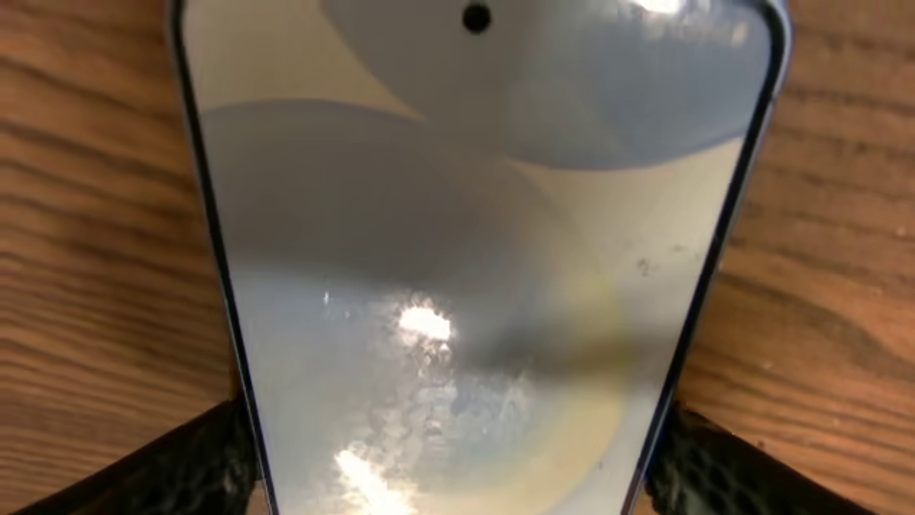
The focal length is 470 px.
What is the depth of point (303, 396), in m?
0.08
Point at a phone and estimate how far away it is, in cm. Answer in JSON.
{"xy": [475, 156], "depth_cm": 6.5}
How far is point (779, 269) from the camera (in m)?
0.08
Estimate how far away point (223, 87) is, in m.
0.06
